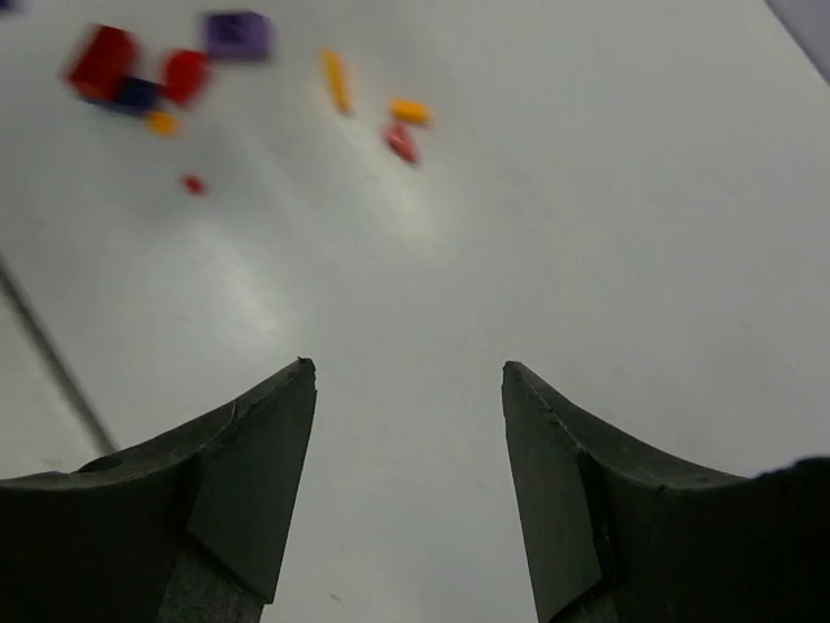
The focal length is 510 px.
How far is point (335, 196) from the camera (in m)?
0.443
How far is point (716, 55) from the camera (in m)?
0.439
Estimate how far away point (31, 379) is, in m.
0.442
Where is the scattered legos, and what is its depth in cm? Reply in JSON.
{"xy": [183, 73], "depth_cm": 45.0}
